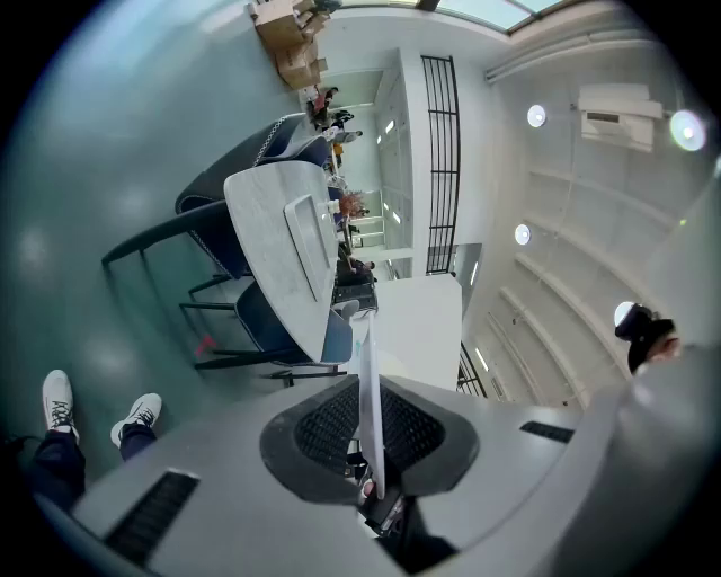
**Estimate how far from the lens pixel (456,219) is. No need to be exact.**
13 feet

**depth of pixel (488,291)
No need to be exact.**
17 feet

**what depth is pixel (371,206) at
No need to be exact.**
21 feet

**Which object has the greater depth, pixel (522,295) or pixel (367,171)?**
pixel (367,171)

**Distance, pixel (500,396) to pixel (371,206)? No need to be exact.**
28 feet

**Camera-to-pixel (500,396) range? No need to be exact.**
14 feet

